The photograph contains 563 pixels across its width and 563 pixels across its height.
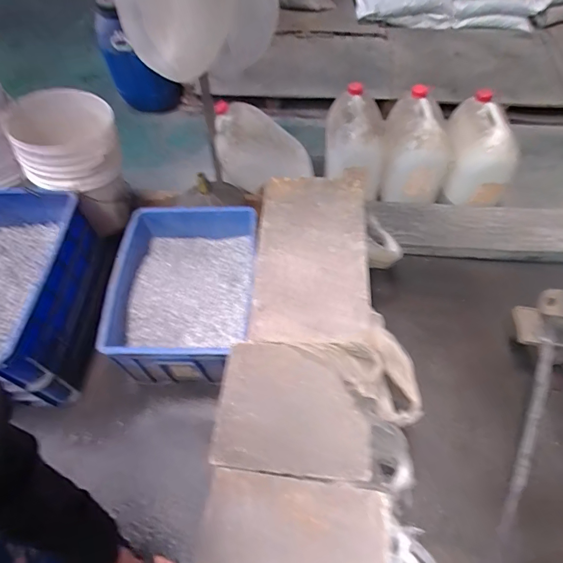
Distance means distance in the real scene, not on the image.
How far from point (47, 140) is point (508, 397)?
1675 millimetres

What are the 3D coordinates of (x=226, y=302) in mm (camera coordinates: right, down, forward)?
(-183, 68, 1311)

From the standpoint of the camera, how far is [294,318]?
107.4 centimetres

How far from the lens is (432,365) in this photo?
1.333 m

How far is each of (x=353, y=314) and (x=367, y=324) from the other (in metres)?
0.044

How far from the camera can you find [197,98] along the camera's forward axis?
2.239m

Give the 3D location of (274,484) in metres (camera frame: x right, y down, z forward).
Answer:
(-0.015, 0.415, 0.814)

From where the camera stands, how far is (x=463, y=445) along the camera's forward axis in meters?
1.259

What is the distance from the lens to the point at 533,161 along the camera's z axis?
1.974m

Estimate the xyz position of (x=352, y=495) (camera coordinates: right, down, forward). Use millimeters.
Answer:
(139, 423, 784)

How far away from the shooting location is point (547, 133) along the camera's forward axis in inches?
79.63

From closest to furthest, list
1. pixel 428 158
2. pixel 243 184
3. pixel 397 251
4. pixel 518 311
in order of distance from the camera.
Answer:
pixel 518 311 < pixel 397 251 < pixel 428 158 < pixel 243 184

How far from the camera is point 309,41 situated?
231.6cm

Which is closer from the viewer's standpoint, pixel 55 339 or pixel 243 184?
pixel 55 339

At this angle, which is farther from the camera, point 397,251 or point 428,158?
point 428,158

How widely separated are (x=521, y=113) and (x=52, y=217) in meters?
2.288

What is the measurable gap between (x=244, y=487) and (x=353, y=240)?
73.5 cm

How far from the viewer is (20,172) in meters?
1.276

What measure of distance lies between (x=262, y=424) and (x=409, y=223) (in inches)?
41.06

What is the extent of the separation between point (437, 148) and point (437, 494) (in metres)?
1.185

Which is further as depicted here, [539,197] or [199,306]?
[539,197]

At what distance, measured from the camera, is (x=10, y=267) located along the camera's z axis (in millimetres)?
1408

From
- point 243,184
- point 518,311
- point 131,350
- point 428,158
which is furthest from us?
point 243,184
